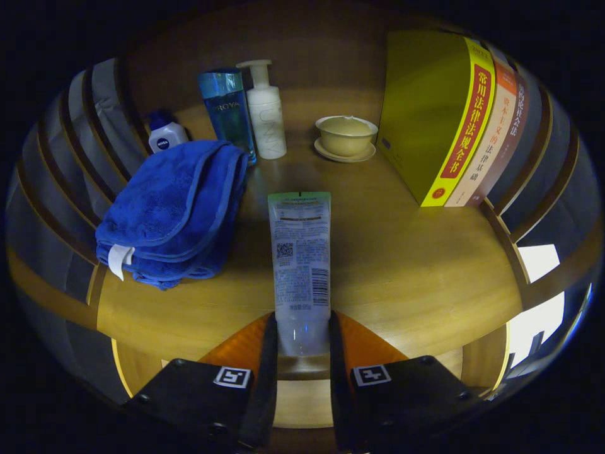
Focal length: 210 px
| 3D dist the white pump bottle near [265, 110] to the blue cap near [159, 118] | 17.2 centimetres |
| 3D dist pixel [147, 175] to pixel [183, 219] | 9.6 centimetres |
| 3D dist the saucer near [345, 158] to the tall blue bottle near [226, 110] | 17.9 centimetres |
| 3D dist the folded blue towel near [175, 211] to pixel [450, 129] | 27.3 centimetres |
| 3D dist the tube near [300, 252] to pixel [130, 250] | 17.3 centimetres |
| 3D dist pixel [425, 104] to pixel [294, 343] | 28.6 centimetres |
